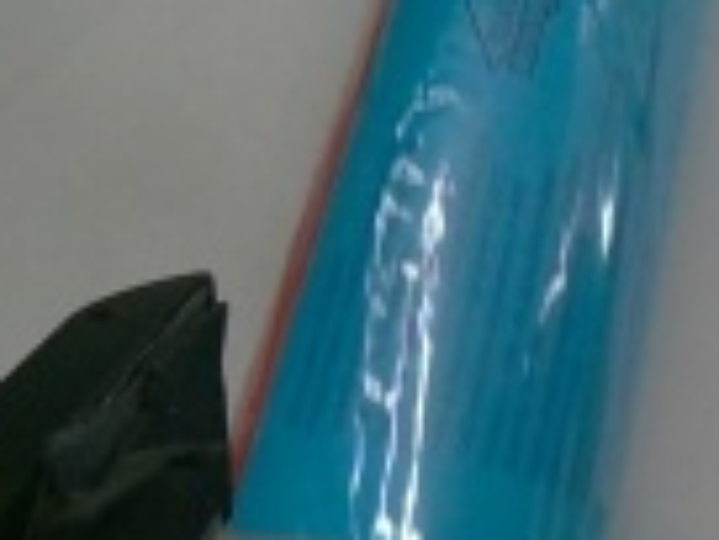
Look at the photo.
Between the spot at (x=277, y=82) and the spot at (x=325, y=304), how far is it? Measure in inches. Answer in a sentence. Answer: The 3D distance between the spot at (x=325, y=304) and the spot at (x=277, y=82) comes to 3.9 inches.
Between the spot at (x=589, y=500) and the spot at (x=467, y=240), how far is it? Measure in inches. Answer in a sentence. Answer: The 3D distance between the spot at (x=467, y=240) and the spot at (x=589, y=500) comes to 1.6 inches.
Between the spot at (x=346, y=320) and the spot at (x=124, y=457), how far is it? Measure in inches. Answer in a sentence. Answer: The 3D distance between the spot at (x=124, y=457) and the spot at (x=346, y=320) comes to 3.2 inches.
Compute the depth of the spot at (x=600, y=399) in camera coordinates. Measure in inches. Tell me briefly. Answer: The spot at (x=600, y=399) sits 6.5 inches from the camera.
So how far away from us is the spot at (x=277, y=82) in this picture? Measure in inches. Answer in a sentence. Answer: From the lens, the spot at (x=277, y=82) is about 10.0 inches away.
Pick the farther one: the spot at (x=124, y=457) or the spot at (x=589, y=500). Answer in a sentence. Answer: As for the spot at (x=124, y=457) and the spot at (x=589, y=500), the farther away is the spot at (x=589, y=500).
Estimate how far from the lens the spot at (x=346, y=320) is. Measure in inches. Tell me briefly. Answer: The spot at (x=346, y=320) is at a depth of 6.4 inches.
